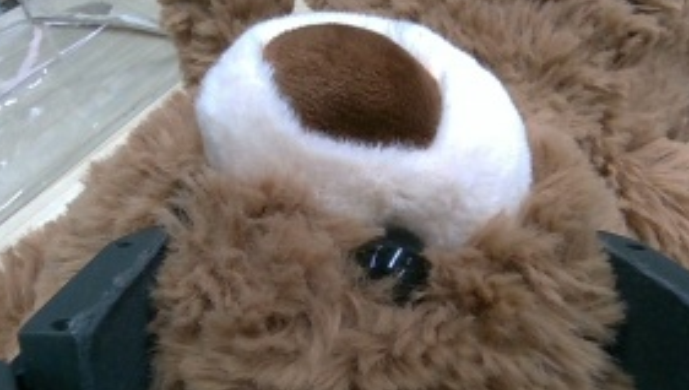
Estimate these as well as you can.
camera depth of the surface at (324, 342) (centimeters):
7.1
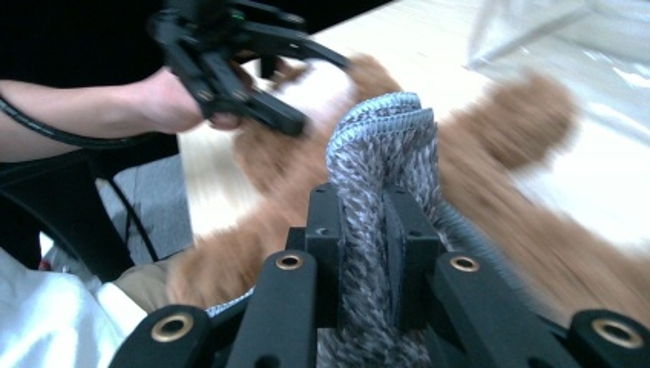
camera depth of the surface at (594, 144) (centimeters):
26.8
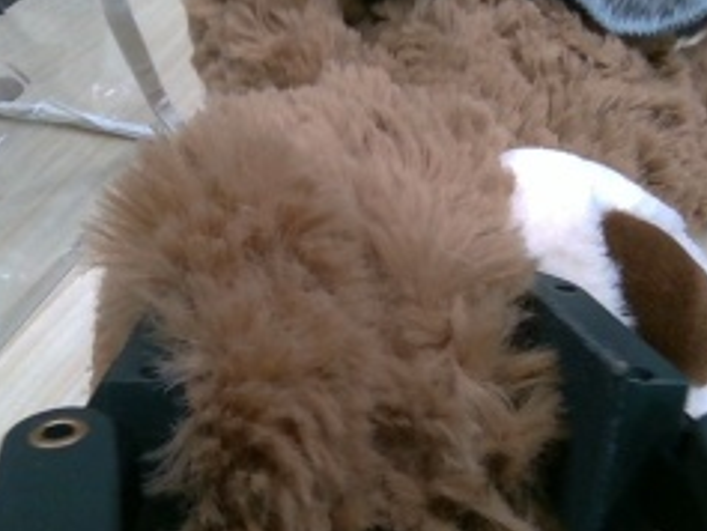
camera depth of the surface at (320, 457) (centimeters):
7.3
